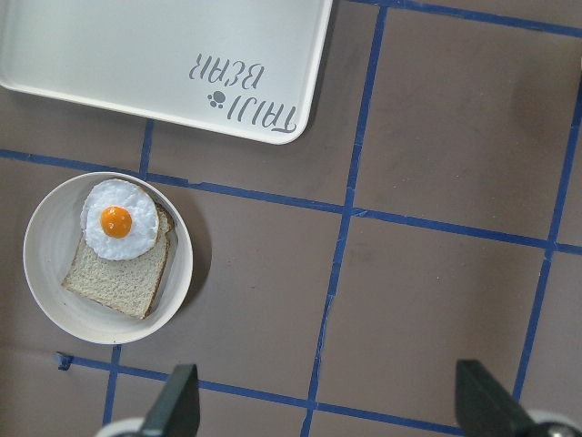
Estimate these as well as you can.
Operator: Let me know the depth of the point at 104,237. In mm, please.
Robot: 472 mm.
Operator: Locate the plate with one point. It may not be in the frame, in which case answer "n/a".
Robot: 50,247
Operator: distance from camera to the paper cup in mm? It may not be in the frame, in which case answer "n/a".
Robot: n/a
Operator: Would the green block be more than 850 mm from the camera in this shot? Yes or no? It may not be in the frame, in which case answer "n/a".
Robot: n/a
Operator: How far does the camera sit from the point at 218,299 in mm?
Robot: 502 mm.
